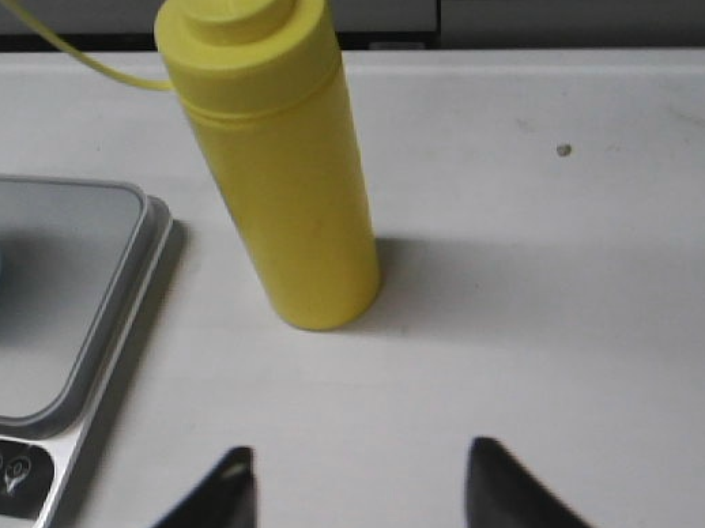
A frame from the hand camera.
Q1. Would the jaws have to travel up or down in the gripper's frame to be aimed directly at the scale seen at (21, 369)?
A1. down

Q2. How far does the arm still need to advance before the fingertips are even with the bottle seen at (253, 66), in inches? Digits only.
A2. 5.1

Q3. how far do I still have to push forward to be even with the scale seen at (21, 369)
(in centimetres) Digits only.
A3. 19.3

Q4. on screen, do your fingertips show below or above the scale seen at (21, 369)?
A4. below

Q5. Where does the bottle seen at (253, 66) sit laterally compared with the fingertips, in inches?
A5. left: 1.5

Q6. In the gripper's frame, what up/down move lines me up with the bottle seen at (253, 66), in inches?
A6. up: 2.7

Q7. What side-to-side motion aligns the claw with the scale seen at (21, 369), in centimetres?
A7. left: 16.7

